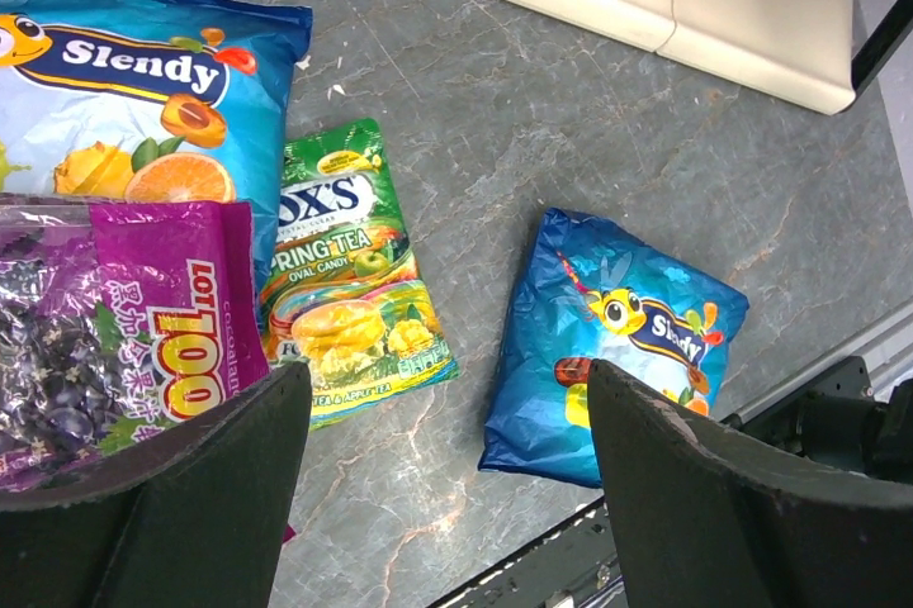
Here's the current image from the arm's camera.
Report fingertip-to-purple bag range. I need it in inches.
5.4 inches

would 4 inches of forward travel leave the gripper short of the green-yellow bag near x=350, y=280
Yep

How far left or right of the fingertips is the blue bag near x=97, y=89, in inches?
Left by 6.1 inches

